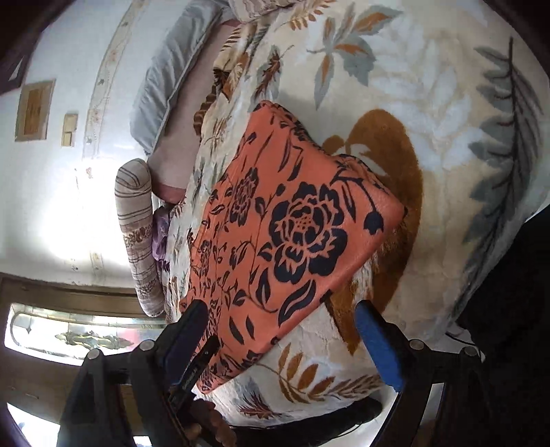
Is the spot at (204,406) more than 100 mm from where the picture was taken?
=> yes
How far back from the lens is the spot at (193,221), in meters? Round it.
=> 0.56 m
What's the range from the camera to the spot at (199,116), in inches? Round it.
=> 22 in
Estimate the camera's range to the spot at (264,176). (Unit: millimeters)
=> 203 mm
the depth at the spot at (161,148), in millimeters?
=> 621 mm
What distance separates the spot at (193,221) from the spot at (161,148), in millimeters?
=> 339 mm
